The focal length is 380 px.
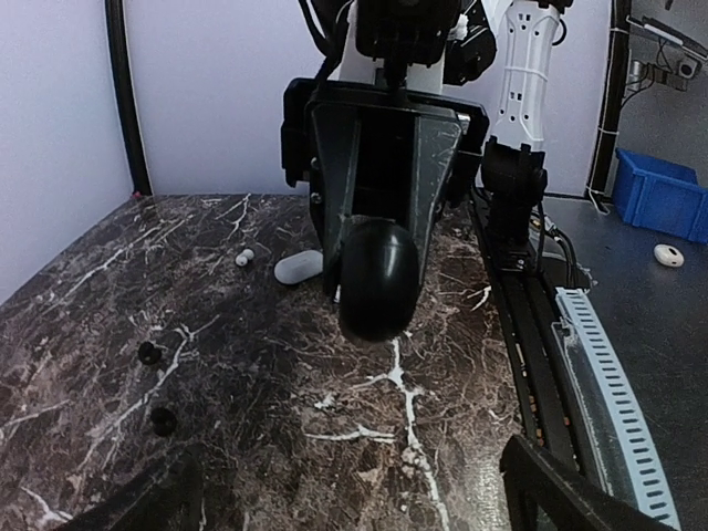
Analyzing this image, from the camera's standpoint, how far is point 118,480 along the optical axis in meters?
0.233

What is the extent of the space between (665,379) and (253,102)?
0.793m

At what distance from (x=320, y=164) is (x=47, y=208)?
2.202 ft

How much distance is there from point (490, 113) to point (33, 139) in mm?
836

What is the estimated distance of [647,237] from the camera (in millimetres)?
536

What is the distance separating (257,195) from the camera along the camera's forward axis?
0.705 meters

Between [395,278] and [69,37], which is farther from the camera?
[69,37]

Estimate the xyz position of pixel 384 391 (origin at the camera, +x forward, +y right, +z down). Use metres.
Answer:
(0.319, 0.034, 0.108)

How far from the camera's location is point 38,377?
31.3cm

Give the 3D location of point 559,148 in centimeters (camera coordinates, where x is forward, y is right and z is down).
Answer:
(64.8, 42.6, -23.5)

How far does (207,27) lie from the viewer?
0.616 meters

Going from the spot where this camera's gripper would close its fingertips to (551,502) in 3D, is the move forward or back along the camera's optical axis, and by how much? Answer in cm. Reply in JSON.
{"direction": "back", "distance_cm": 3.2}

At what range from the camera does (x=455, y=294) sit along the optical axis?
43.2 cm

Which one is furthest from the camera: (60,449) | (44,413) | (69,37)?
(69,37)

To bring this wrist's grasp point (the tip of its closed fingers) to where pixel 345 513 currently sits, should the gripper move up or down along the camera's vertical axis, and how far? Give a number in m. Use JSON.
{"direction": "down", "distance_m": 0.116}

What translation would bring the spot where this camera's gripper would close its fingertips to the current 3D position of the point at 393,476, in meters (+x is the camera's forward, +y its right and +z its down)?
(0.157, 0.033, 0.100)

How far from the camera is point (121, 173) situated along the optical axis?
2.457ft

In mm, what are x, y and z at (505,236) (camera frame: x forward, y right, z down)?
(506, 227, -44)

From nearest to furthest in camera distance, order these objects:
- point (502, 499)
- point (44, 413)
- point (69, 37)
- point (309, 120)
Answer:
point (309, 120), point (502, 499), point (44, 413), point (69, 37)

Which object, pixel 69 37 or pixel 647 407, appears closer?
pixel 647 407

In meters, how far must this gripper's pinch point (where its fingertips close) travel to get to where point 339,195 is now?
0.094

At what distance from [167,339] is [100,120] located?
0.579 m

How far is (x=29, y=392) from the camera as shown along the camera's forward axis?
0.294m

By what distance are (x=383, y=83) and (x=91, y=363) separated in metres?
0.389

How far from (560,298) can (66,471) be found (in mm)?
547

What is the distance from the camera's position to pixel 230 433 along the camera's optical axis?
0.924 ft

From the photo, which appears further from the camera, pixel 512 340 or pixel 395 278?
pixel 512 340
